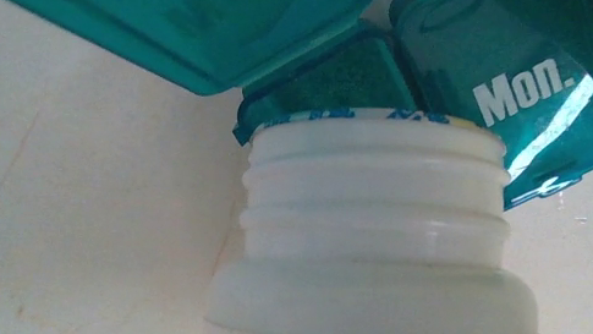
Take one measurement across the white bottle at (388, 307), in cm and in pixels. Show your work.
True span ≈ 4.6 cm
Opposite edges: (212, 307), (534, 307)
Apparent span = 534 - 212 = 322 px
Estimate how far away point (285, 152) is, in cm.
6.4
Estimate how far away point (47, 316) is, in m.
0.115
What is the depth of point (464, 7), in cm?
6.8
